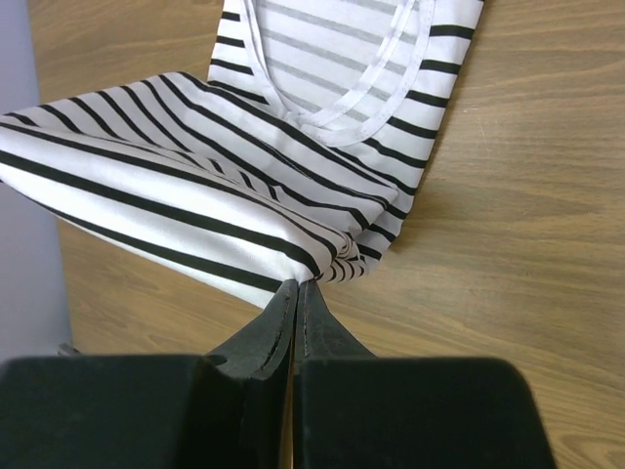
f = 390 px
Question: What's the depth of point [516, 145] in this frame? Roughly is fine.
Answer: 21 cm

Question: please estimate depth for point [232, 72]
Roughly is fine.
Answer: 29 cm

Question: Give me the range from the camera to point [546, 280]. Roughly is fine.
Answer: 21 cm

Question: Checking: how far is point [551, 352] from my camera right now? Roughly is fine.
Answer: 22 cm

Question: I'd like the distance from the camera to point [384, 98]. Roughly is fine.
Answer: 23 cm

